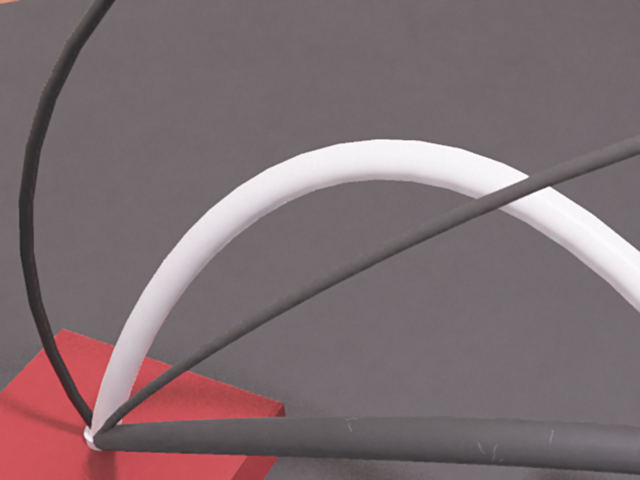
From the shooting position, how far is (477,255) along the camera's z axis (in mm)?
572

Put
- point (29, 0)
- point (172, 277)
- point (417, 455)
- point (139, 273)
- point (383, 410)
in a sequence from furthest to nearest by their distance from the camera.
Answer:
point (29, 0) > point (139, 273) > point (383, 410) > point (172, 277) > point (417, 455)

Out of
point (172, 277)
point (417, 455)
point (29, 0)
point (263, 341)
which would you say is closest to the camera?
point (417, 455)

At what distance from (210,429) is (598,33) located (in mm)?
538

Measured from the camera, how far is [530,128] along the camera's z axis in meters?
0.663

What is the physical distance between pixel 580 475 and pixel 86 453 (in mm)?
206

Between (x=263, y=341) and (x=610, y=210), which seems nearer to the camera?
(x=263, y=341)

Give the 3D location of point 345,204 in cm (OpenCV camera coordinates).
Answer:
(1.4, -2.0, 61.5)

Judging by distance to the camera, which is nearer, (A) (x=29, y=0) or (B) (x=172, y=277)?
(B) (x=172, y=277)

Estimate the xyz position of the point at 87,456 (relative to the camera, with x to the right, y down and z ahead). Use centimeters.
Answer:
(-9.5, 8.9, 44.4)

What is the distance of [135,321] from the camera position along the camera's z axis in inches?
14.94

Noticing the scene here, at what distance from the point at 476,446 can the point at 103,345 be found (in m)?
0.297

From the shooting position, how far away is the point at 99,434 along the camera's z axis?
1.395 ft

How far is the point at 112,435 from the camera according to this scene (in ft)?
1.296

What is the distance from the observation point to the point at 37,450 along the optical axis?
0.449m

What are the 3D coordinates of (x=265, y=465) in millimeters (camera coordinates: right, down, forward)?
(-23, 96, 461)

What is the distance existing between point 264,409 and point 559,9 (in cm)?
44.7

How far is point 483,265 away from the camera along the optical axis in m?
0.565

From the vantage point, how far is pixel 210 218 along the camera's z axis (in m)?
0.341

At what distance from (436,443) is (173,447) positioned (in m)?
0.116

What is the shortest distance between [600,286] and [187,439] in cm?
29.6

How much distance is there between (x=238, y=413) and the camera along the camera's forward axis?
1.500 ft
